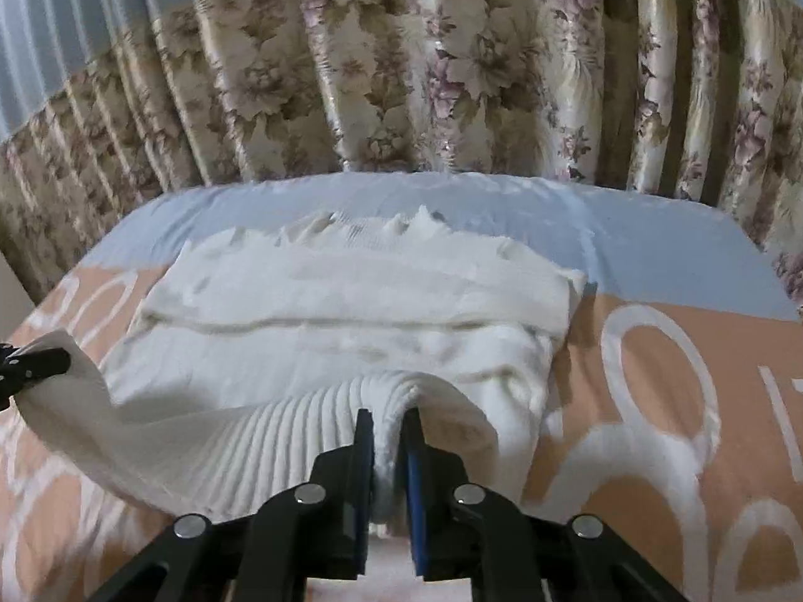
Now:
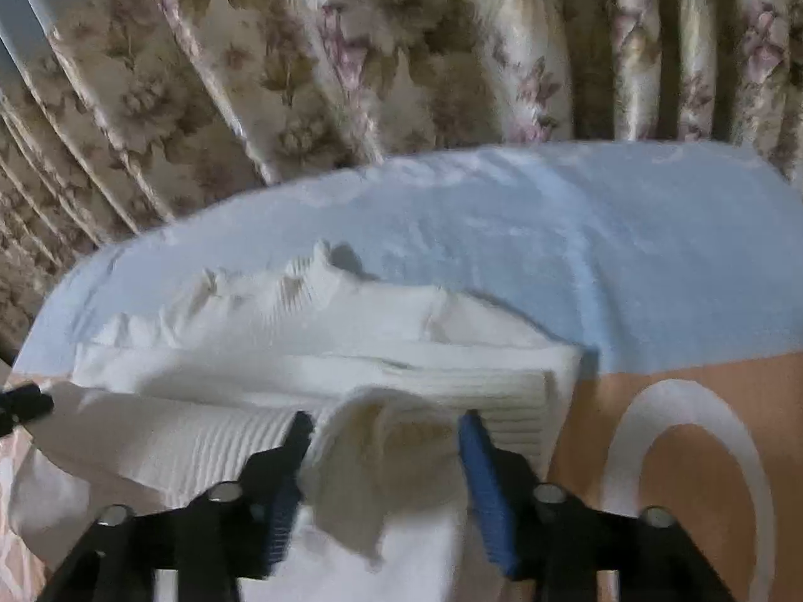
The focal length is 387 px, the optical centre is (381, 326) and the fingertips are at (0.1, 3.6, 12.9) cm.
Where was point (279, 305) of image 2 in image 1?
[392, 233]
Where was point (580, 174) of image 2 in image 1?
[594, 201]
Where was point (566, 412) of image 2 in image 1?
[578, 304]
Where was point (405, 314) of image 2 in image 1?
[483, 246]
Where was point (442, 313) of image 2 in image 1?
[507, 247]
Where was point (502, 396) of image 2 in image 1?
[544, 281]
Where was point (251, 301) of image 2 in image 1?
[367, 230]
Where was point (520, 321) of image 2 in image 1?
[551, 261]
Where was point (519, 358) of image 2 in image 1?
[553, 270]
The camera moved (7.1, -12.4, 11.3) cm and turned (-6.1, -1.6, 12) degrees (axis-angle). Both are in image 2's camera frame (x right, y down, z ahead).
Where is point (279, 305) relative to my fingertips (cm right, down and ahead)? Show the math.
Same point in image 1: (392, 233)
Lens distortion: small
With the camera's turn undone = (392, 233) rotated by (6.1, 1.6, -12) degrees = (379, 187)
Parallax in y = 187 − 305 = -118 px
Pixels from centre = 187 − 326 = -139 px
Depth = (focal length × move down − pixels from centre × move ahead) / parallax = (387 × (-12.4) − (-139) × 11.3) / (-118) = (-4798.8 − (-1570.7)) / (-118) = -3228.1 / (-118) = 27.4 cm
Right of the camera ≈ -7.4 cm
Down from the camera ≈ -1.5 cm
Offset = (right, down, depth) − fingertips = (-7.4, -1.5, 27.4) − (0.1, 3.6, 12.9) = (-7.5, -5.1, 14.5) cm
Between the fingers? no
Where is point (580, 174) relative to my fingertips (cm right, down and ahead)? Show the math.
Same point in image 1: (594, 201)
Lens distortion: too large to triangulate
Depth ≈ 26.3 cm
Right of the camera ≈ 15.9 cm
Down from the camera ≈ -12.1 cm
Offset = (right, down, depth) − fingertips = (15.9, -12.1, 26.3) − (0.1, 3.6, 12.9) = (15.8, -15.7, 13.4) cm
Between the fingers? no
